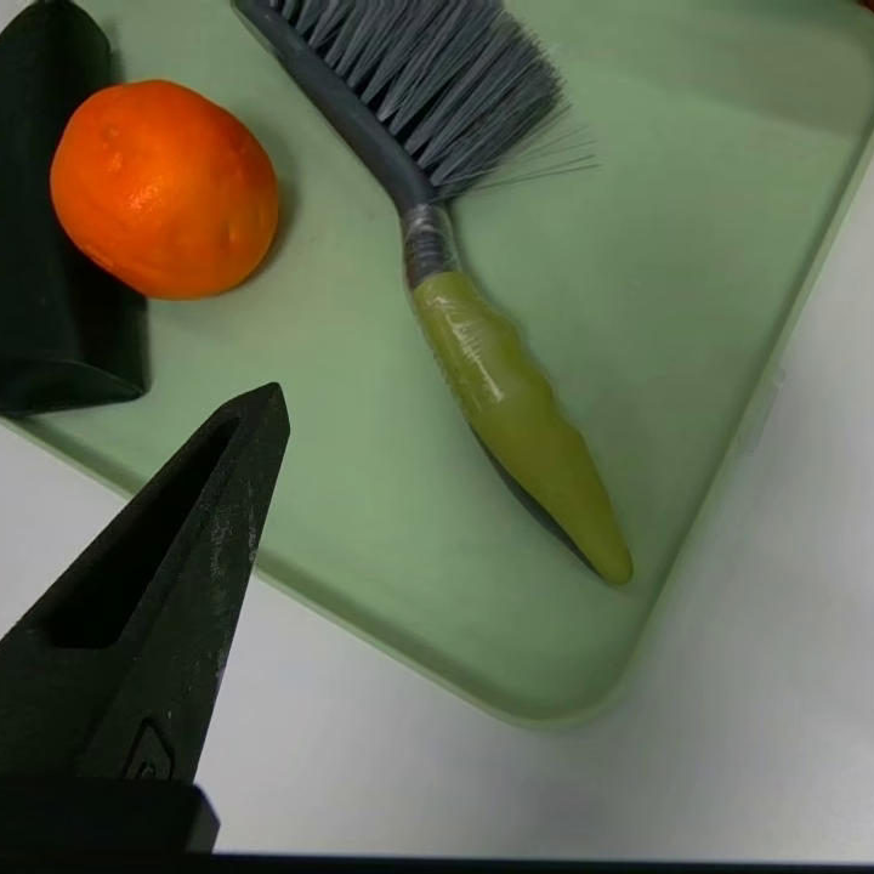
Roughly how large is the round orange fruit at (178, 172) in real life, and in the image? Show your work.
Real span ≈ 7.0 cm
Edge pixels: (107, 272), (224, 108)
Span in pixels = √((224 − 107)² + (272 − 108)²) = 201 px
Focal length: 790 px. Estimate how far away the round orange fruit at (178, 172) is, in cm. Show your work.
Distance from the camera = focal length × real span ÷ span in pixels = 790 × 7.0 ÷ 201 = 27.5 cm
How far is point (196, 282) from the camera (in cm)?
28.6
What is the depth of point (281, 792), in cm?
27.3
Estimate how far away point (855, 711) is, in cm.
23.2
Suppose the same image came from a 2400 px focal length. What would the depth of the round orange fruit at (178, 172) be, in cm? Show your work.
Distance from the camera = focal length × real span ÷ span in pixels = 2400 × 7.0 ÷ 201 = 83.6 cm
